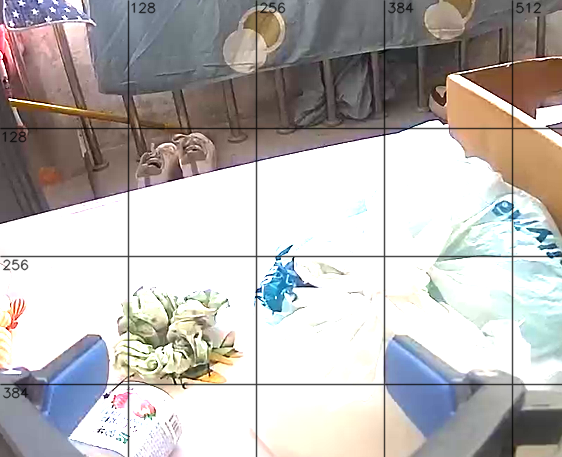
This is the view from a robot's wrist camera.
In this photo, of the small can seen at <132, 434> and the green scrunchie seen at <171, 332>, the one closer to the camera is the small can.
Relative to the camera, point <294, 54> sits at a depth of 1484 mm.
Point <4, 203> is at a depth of 823 mm.
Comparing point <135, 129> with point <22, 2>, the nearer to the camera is point <22, 2>.
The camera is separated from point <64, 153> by 1569 mm.
